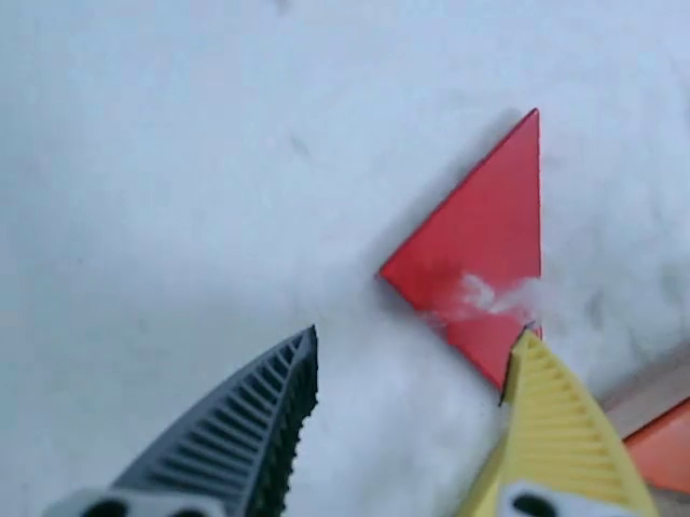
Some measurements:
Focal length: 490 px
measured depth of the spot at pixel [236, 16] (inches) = 6.3
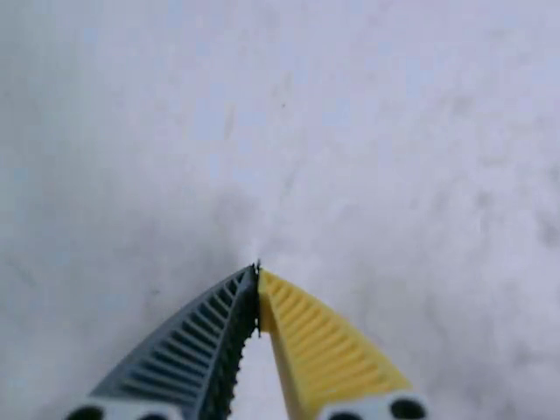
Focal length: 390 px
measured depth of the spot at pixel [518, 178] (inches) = 6.0
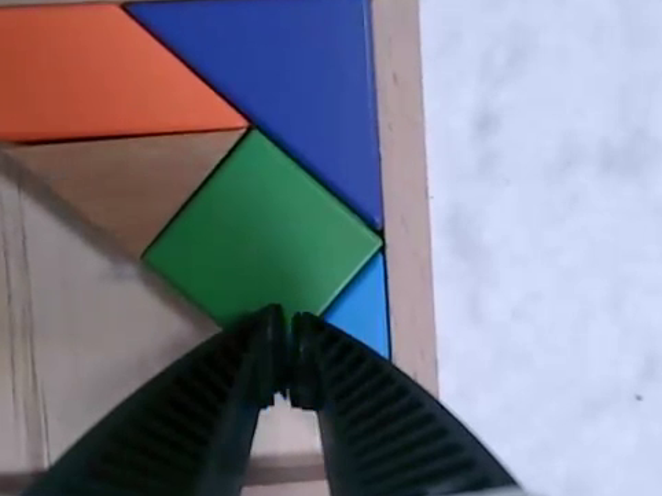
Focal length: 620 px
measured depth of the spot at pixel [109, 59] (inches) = 4.9
